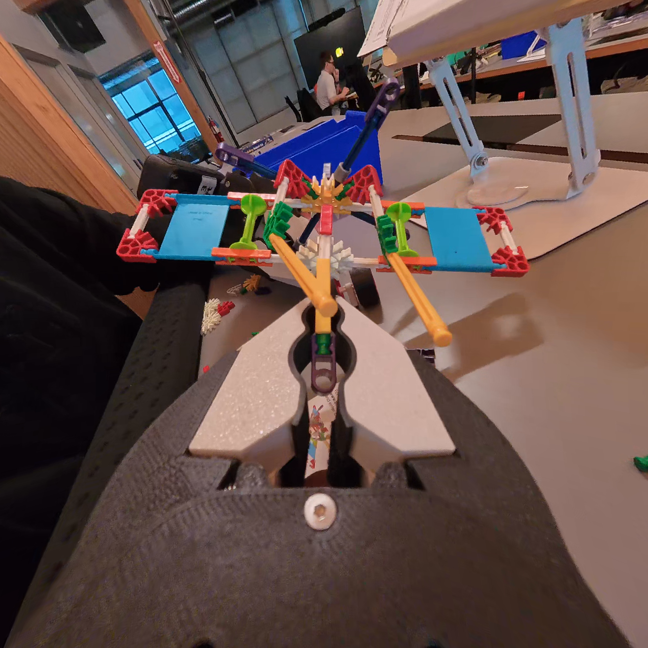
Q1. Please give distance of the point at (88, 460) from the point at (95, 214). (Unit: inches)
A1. 13.6 in.

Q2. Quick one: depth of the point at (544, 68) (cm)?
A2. 154.1 cm.

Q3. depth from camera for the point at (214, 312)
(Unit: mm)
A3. 373 mm.

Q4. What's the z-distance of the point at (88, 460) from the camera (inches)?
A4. 9.2 in.

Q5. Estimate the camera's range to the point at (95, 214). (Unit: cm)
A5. 39.5 cm.

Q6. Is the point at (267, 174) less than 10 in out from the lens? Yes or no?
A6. Yes.

